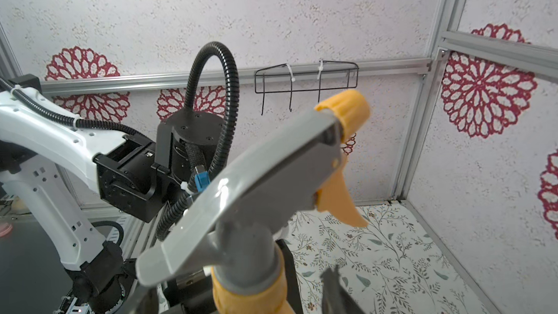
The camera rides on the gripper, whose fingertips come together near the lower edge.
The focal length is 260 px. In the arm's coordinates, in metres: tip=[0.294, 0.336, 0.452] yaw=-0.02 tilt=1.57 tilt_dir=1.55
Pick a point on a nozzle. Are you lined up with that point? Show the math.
Nozzle: at (266, 178)
Spot straight below the gripper: (242, 296)
Offset right in the picture ~ 0.010 m
Offset up in the picture ~ 0.009 m
Picture right, in the arm's axes = (cos(yaw), sin(yaw)) = (cos(-0.02), sin(-0.02)) = (1.000, -0.020)
Picture up, in the arm's axes = (-sin(yaw), cos(yaw)) = (0.020, 1.000)
Move = offset right * picture right + offset up * picture up = 0.010 * (1.000, -0.020) + 0.009 * (0.020, 1.000) = (0.010, 0.009) m
Goal = tip + move = (0.294, 0.336) + (0.010, 0.009) = (0.304, 0.345) m
Distance to move = sqrt(0.010**2 + 0.009**2) = 0.013 m
Lined up (within 0.02 m)? 0.013 < 0.02, so yes
